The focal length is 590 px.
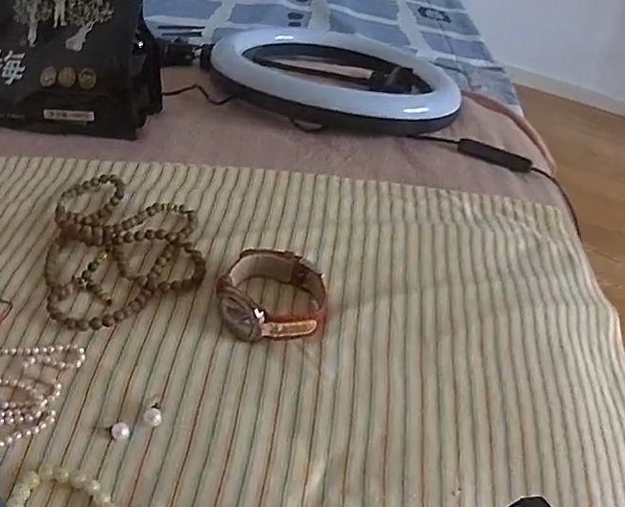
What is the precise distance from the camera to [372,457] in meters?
0.261

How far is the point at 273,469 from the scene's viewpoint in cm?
24.8

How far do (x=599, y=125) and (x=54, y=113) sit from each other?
1575 mm

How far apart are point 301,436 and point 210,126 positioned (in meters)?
0.308

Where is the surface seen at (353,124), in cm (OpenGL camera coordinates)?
(3.6, 11.0, -49.2)

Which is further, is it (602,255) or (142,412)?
(602,255)

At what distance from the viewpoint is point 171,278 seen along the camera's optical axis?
0.331m

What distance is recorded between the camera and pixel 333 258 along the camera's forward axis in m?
0.362

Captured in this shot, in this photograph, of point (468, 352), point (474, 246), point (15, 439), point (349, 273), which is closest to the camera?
point (15, 439)

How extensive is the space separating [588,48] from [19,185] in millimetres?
1695

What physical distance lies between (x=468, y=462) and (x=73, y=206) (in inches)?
11.42

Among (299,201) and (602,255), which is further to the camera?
(602,255)

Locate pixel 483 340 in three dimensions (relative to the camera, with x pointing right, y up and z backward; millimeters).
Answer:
(98, -48, -325)

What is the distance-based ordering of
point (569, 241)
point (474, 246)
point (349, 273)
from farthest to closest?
point (569, 241)
point (474, 246)
point (349, 273)

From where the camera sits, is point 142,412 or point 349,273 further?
point 349,273

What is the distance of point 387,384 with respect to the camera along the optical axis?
0.965 ft

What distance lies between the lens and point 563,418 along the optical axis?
291mm

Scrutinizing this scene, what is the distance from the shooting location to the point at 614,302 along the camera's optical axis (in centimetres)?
93.7

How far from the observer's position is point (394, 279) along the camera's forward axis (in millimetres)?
354

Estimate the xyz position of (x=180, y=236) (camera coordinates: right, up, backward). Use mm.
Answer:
(-79, 11, -353)

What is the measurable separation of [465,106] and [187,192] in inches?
13.44

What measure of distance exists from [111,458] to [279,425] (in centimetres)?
7.9

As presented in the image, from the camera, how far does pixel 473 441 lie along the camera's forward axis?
10.80 inches
